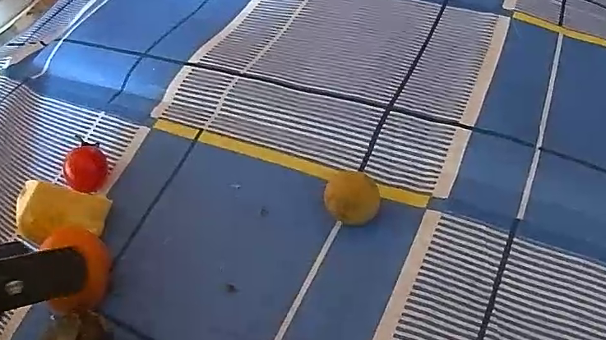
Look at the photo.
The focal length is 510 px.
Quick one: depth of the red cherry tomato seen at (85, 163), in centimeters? 24.3 cm
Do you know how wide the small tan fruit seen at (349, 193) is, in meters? 0.024 m
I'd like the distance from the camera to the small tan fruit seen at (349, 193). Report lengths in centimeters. 21.9 cm
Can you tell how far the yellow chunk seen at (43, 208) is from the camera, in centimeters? 20.8 cm
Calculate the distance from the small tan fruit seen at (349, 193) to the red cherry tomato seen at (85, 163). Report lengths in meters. 0.146 m
